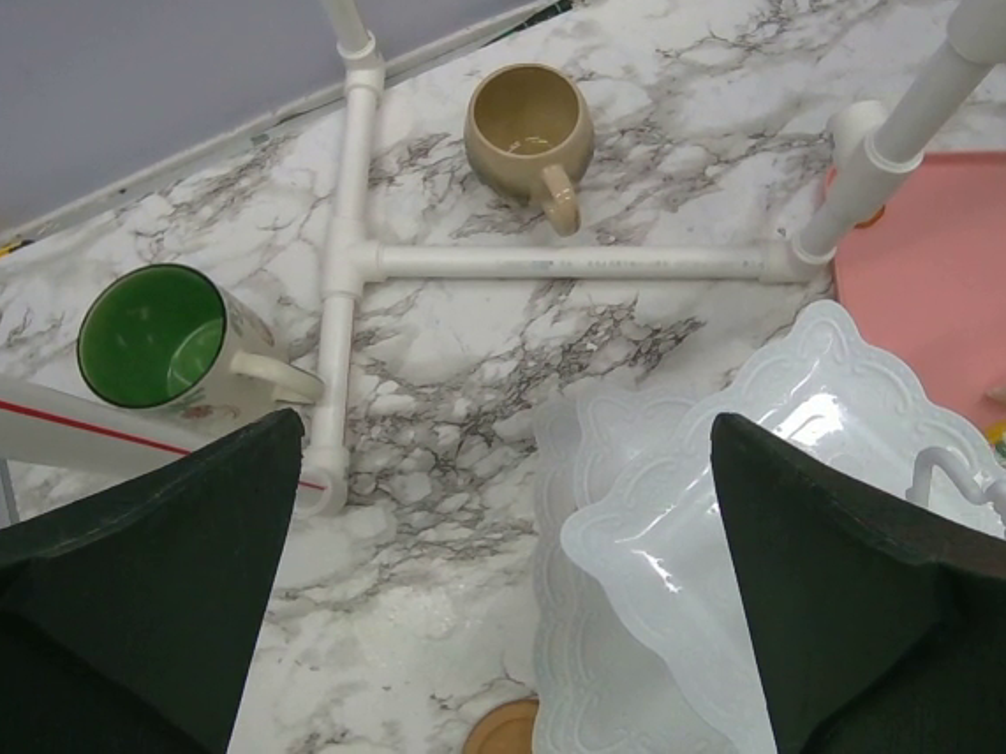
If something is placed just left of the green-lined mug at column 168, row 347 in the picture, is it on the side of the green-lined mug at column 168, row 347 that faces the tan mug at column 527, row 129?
no

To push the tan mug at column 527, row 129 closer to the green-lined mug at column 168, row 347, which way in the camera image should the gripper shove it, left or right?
left

